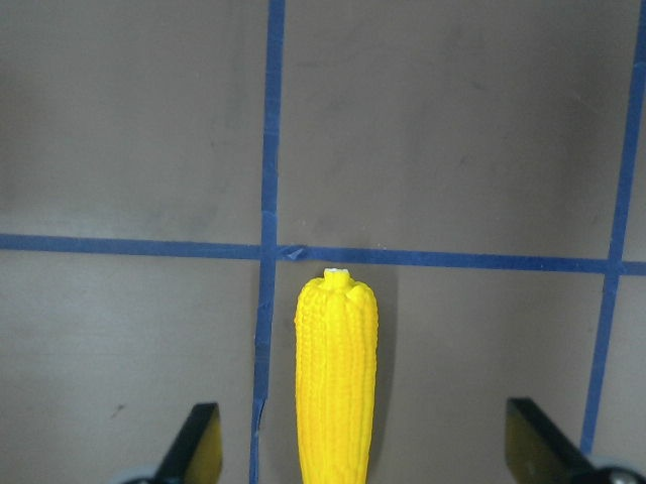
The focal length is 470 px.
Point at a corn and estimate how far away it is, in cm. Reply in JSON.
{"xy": [335, 320], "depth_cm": 26.4}
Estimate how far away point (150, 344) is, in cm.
30.5
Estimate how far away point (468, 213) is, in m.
0.307
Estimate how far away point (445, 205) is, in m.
0.305
